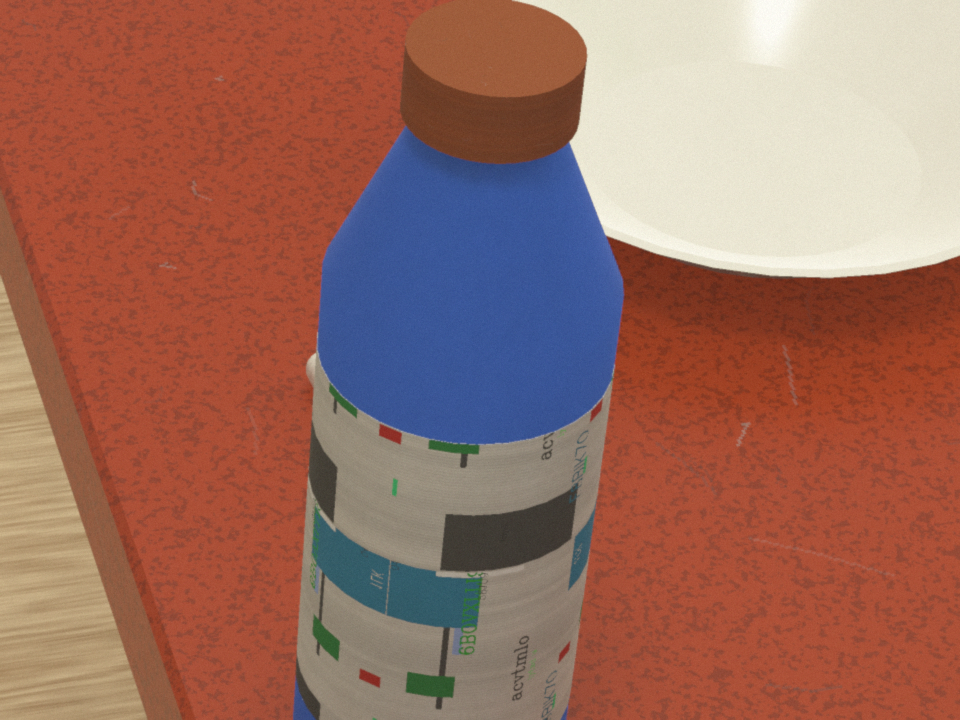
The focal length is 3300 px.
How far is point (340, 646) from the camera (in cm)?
59.8
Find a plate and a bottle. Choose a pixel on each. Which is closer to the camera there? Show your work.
Plate: at (773, 131), depth: about 80.4 cm
Bottle: at (461, 390), depth: about 55.2 cm
Comparison: 55.2 < 80.4
Answer: bottle
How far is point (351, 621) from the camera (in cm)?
59.2
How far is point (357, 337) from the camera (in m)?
0.556
